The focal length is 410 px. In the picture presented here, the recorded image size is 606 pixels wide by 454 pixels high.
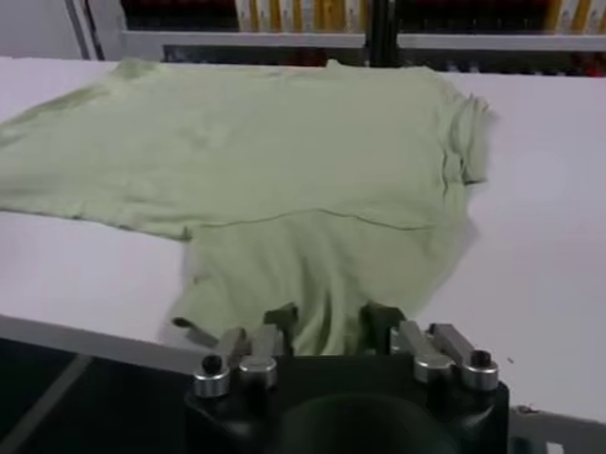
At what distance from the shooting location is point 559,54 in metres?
1.240

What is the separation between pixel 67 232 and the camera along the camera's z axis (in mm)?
368

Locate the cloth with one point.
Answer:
(319, 264)

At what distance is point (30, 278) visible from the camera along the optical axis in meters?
0.326

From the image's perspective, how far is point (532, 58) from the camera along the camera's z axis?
1.254 metres

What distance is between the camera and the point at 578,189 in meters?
0.361

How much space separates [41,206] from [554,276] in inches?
17.39

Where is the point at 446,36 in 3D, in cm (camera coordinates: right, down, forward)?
(44.4, -59.0, 124.8)

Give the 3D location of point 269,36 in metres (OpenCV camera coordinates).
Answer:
(-0.109, -0.632, 1.369)

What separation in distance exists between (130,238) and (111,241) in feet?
0.050

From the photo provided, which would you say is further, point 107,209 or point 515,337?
point 107,209

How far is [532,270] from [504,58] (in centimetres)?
122.1

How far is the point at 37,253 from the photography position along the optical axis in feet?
1.141

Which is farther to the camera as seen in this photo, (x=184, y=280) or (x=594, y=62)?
(x=594, y=62)

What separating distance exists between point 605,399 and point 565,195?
0.200m

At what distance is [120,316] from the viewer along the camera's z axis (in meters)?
0.292

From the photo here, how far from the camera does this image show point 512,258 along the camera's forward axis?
0.299 metres

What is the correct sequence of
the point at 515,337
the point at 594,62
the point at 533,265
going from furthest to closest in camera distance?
the point at 594,62
the point at 533,265
the point at 515,337
